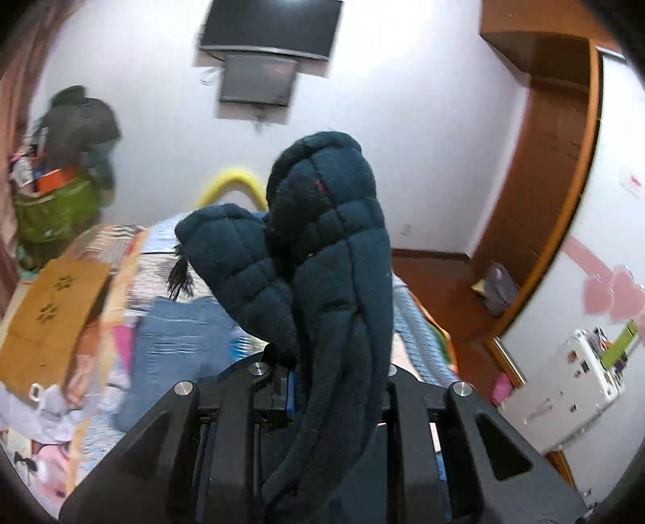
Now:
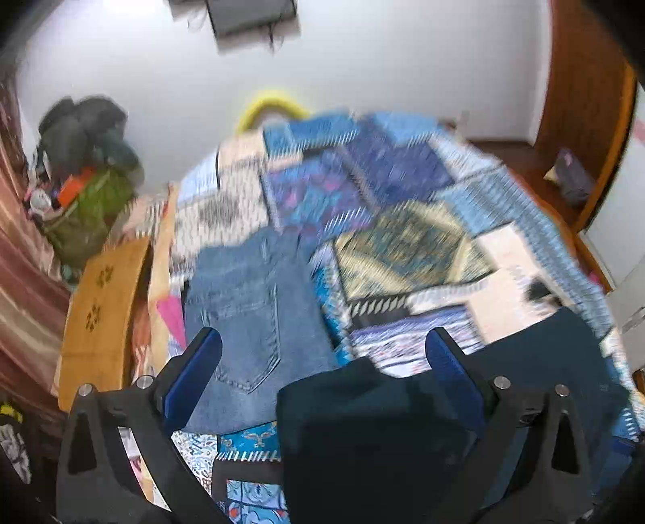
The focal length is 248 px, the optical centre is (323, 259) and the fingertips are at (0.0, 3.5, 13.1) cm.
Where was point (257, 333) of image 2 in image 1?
[188, 370]
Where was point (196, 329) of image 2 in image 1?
[142, 355]
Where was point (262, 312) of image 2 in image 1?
[194, 356]
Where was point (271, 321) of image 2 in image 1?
[199, 364]
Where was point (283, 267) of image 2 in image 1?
[214, 332]
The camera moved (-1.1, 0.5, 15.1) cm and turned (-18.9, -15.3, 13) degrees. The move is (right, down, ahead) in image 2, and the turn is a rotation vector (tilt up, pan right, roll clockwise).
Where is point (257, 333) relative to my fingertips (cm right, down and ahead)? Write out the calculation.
In image 1: (188, 370)
Lens distortion: too large to triangulate
Depth by eye: about 29.1 cm
Right of the camera: about -8.2 cm
Down from the camera: about 9.1 cm
Offset = (right, down, depth) - fingertips = (-8.2, 9.1, 29.1) - (0.0, 3.5, 13.1) = (-8.2, 5.6, 16.0) cm
Between the fingers? no
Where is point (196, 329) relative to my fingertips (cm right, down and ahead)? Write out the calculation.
In image 1: (142, 355)
Lens distortion: too large to triangulate
Depth by eye: about 30.8 cm
Right of the camera: about -18.1 cm
Down from the camera: about 9.9 cm
Offset = (right, down, depth) - fingertips = (-18.1, 9.9, 30.8) - (0.0, 3.5, 13.1) = (-18.1, 6.4, 17.7) cm
Between the fingers? no
